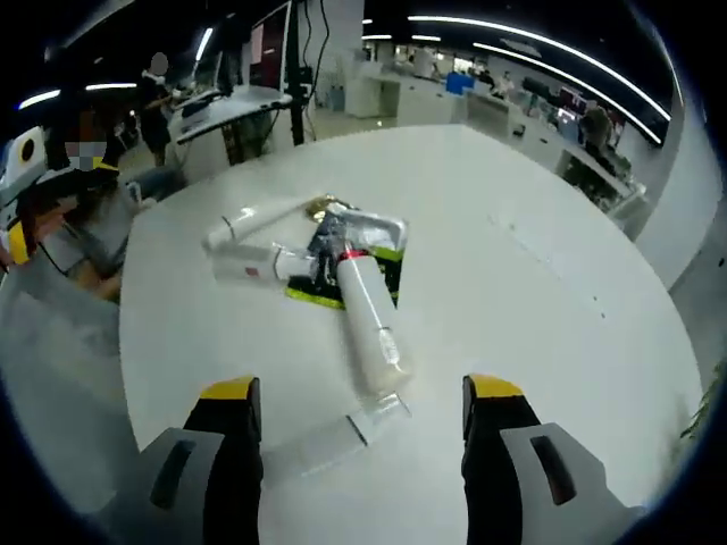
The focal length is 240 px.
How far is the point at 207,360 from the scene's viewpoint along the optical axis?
0.633 feet

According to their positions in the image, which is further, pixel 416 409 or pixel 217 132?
pixel 217 132

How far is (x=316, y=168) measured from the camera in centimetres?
44.2

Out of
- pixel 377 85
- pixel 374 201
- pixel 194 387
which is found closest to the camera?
pixel 194 387

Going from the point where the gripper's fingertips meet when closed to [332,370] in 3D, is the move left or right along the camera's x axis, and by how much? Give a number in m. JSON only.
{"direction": "left", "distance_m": 0.036}

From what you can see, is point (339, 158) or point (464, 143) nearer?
point (339, 158)

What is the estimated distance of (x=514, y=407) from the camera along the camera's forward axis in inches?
2.68

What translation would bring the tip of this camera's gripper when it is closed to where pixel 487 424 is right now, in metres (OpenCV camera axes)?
(0.034, -0.002, -0.064)

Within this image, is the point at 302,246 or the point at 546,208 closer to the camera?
the point at 302,246

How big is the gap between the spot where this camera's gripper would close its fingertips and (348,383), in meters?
0.08

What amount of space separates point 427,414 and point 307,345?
126 mm

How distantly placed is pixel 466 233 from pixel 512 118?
5.297ft

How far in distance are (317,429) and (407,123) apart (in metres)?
3.00

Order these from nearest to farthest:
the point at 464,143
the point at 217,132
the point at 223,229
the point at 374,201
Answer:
the point at 223,229 < the point at 374,201 < the point at 464,143 < the point at 217,132

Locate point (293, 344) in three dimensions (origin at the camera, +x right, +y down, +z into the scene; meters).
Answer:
(-0.062, 0.067, 0.214)

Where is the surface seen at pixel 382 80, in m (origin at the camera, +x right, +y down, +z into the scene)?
(0.303, -2.643, 2.492)

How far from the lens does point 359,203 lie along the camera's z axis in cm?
36.2

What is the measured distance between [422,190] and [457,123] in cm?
232.1

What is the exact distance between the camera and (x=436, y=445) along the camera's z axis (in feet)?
0.51

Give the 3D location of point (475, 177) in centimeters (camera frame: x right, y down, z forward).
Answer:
(25.5, -21.3, 46.0)

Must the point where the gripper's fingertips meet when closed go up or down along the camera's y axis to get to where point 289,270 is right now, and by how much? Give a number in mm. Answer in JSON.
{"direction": "up", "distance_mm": 58}

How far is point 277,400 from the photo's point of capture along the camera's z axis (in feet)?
0.58

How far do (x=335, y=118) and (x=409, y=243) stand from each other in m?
3.56

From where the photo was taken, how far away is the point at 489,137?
0.74 m

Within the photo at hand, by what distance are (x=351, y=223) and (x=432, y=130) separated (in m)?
0.61

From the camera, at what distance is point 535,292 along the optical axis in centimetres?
26.2

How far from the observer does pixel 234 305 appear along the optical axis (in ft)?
0.77
